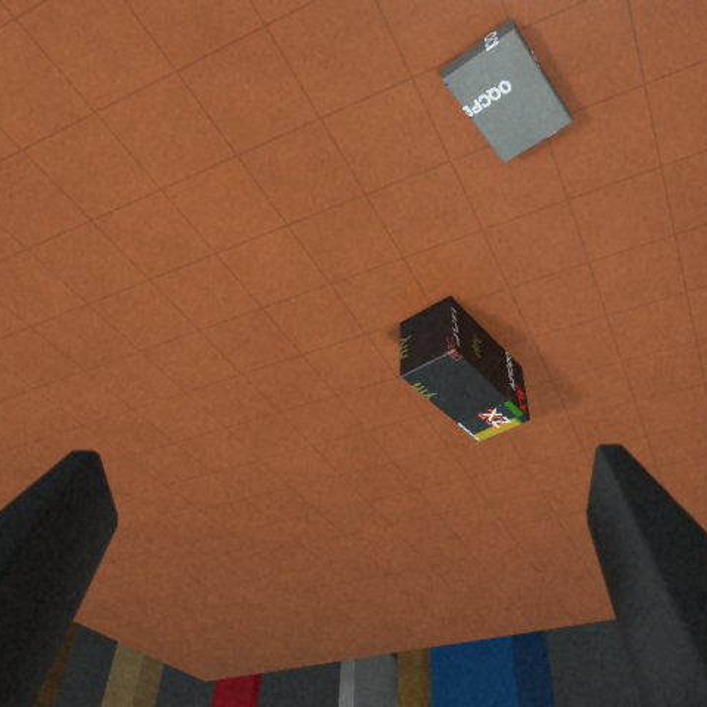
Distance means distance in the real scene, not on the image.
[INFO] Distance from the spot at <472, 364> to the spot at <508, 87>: 165 millimetres
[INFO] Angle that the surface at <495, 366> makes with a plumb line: 0°
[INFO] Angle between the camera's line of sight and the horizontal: 42°
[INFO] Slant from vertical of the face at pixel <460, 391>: 90°
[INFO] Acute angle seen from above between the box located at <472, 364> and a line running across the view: 49°
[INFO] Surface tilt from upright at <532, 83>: 90°
